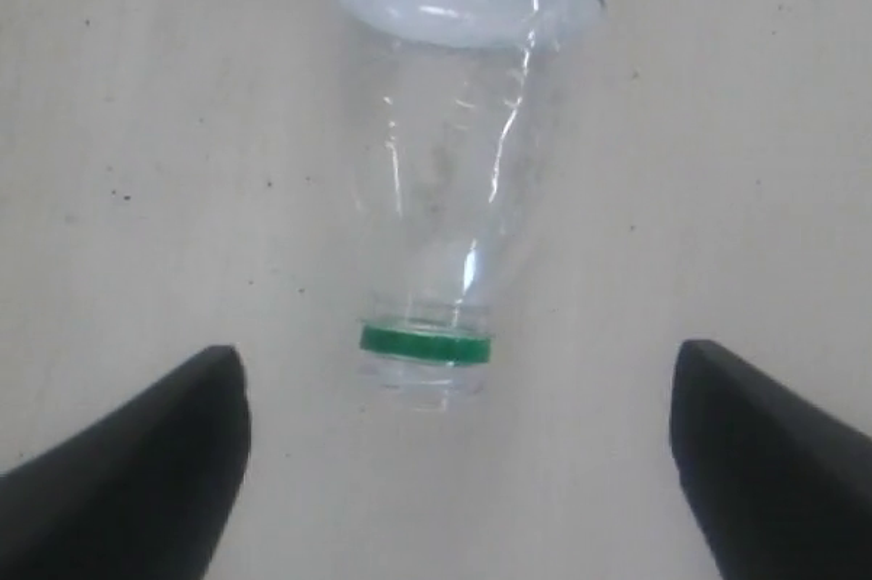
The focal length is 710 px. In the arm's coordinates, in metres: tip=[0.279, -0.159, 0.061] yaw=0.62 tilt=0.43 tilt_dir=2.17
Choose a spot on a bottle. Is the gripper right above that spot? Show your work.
Bottle: at (456, 34)
Going straight down, the gripper lands at: (462, 399)
Gap right in the image ≈ -0.002 m
Gap up in the image ≈ 0.104 m
Image right, in the arm's axes = (cos(yaw), sin(yaw)) = (cos(0.62), sin(0.62)) = (0.814, 0.581)
Image up, in the arm's axes = (-sin(yaw), cos(yaw)) = (-0.581, 0.814)
Move = gap right × image right + gap up × image up = -0.002 × (0.814, 0.581) + 0.104 × (-0.581, 0.814) = (-0.062, 0.083) m
Target = tip + move = (0.279, -0.159) + (-0.062, 0.083) = (0.217, -0.076) m
Length of the move = √((-0.062)² + 0.083²) = 0.104 m
Lined up (within 0.02 m)? 0.104 ≥ 0.02, so no
